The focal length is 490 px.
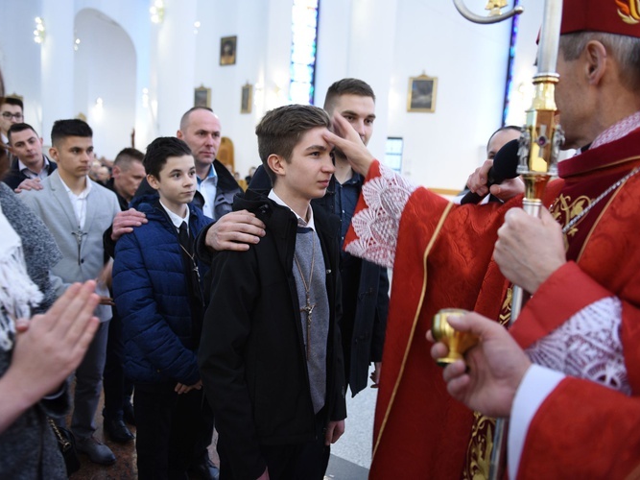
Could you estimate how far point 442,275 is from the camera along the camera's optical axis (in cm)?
156

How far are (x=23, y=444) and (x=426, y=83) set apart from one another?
1651 cm

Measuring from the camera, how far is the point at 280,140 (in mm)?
1793

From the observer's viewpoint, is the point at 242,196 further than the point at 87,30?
No

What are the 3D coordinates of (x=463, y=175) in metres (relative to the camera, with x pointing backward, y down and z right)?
(-16.16, -2.13, 4.73)

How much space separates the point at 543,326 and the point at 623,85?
2.09 feet

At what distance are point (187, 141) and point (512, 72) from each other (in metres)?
14.6

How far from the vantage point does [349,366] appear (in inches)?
89.6

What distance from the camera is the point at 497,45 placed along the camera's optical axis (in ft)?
51.5

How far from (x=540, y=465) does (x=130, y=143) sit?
2183 cm

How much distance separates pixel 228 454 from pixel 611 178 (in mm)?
1353

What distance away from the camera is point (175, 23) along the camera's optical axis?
389 inches

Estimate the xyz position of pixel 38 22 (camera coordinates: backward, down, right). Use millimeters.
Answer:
(-11532, -5160, -6675)

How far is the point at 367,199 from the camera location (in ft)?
5.36

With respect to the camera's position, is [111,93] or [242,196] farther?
[111,93]

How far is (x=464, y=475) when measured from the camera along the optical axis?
1.47 m

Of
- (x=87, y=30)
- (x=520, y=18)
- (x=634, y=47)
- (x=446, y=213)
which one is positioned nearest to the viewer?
(x=634, y=47)

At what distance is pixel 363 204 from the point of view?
65.2 inches

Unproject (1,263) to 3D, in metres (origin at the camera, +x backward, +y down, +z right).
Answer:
(-1.03, 0.05, -0.68)

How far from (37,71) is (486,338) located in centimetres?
1601

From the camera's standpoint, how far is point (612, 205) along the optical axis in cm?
114

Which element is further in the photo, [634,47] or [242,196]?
[242,196]

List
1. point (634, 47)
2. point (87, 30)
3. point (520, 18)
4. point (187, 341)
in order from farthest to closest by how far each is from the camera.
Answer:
1. point (87, 30)
2. point (520, 18)
3. point (187, 341)
4. point (634, 47)
